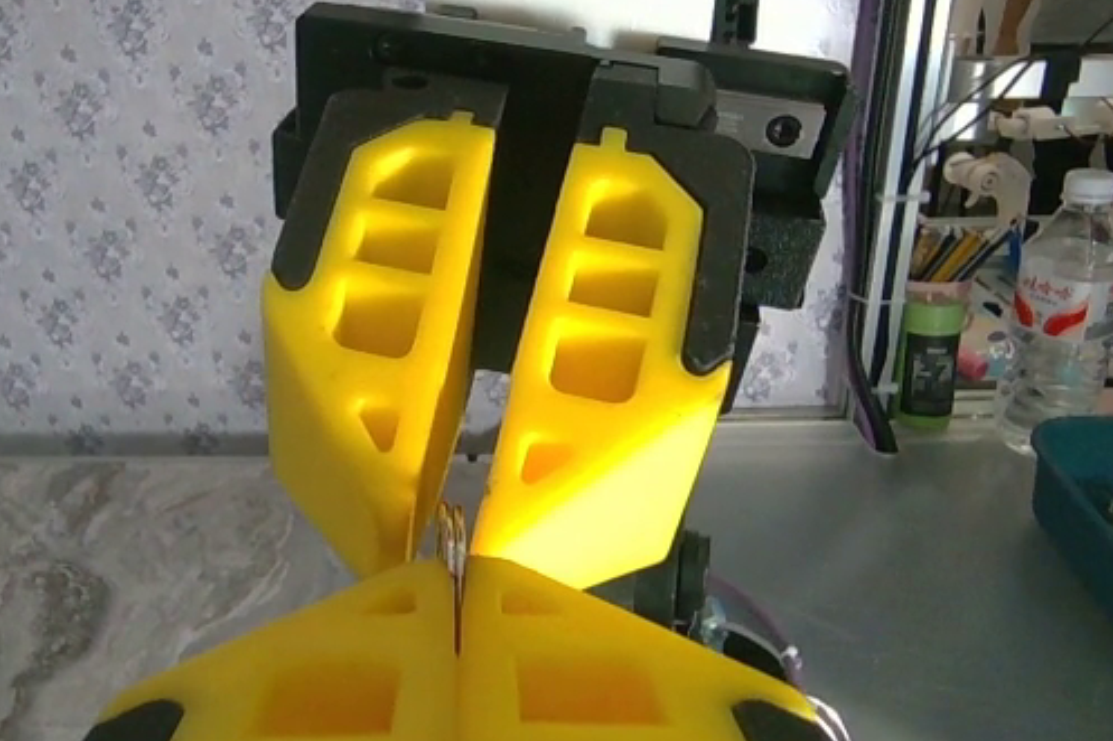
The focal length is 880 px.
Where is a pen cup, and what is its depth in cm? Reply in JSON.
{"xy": [934, 316], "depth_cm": 71.9}
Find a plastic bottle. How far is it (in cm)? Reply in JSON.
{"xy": [1073, 271], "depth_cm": 63.6}
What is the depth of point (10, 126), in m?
0.742
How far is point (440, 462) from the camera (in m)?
0.114
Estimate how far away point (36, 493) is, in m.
0.719
